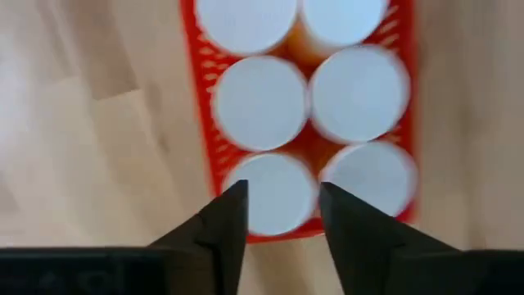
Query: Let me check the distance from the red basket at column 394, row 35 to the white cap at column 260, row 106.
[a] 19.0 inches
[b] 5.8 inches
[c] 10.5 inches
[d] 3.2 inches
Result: [d]
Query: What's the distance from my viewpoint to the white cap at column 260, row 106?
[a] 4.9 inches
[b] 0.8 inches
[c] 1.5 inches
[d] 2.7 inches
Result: [a]
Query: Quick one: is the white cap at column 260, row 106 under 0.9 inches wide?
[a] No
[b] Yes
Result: [a]
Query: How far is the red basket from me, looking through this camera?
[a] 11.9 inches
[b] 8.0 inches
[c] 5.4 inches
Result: [c]
